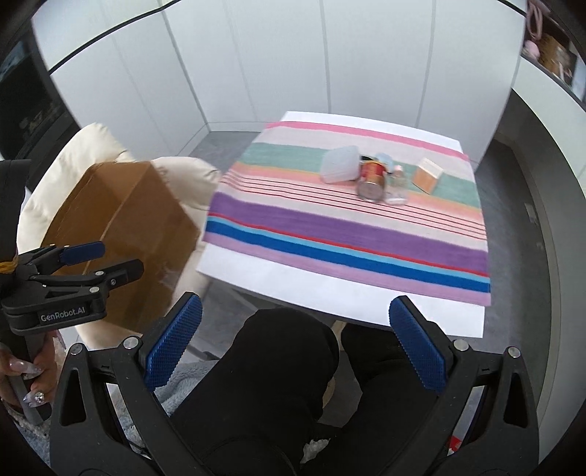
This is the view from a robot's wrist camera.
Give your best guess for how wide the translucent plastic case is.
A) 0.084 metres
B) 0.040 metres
A)
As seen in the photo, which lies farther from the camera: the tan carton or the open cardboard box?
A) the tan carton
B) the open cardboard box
A)
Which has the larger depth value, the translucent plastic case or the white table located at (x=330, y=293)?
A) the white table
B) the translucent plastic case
B)
